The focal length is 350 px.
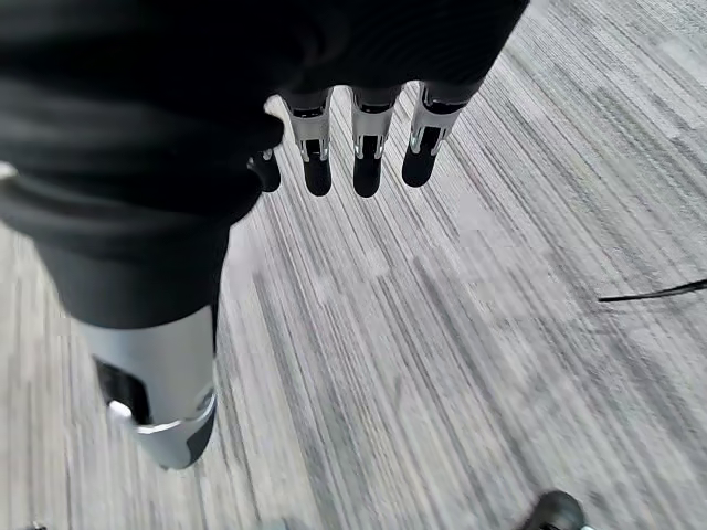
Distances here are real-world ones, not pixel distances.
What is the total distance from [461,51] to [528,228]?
0.53 m

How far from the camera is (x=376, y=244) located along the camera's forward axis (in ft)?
1.94

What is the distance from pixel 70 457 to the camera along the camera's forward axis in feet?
2.19

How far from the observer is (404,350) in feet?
1.72

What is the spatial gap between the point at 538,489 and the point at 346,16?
540 millimetres

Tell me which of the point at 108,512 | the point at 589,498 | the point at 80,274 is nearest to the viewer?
the point at 80,274

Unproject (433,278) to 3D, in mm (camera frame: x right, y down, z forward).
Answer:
(154, -4, 545)

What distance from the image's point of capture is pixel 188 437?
7.9 cm

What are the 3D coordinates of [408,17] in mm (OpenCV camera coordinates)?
(14, -52, 68)

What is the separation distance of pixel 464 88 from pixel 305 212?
1.869ft

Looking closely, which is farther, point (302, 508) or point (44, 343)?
point (44, 343)

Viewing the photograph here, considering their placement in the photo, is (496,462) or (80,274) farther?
(496,462)

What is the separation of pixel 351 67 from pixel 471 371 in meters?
0.49

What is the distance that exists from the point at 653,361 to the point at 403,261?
345mm

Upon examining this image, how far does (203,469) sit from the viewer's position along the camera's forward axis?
1.882ft

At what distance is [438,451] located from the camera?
1.553ft

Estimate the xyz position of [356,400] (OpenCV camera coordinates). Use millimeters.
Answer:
(31, 179, 524)

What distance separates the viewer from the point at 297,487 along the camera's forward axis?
51.8 centimetres

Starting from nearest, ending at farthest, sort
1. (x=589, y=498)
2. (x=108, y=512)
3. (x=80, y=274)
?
(x=80, y=274), (x=589, y=498), (x=108, y=512)

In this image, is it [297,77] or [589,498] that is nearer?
[297,77]

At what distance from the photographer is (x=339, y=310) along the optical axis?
575 mm

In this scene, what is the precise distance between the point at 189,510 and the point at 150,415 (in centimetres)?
63.4

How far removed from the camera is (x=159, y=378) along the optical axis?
6.5cm
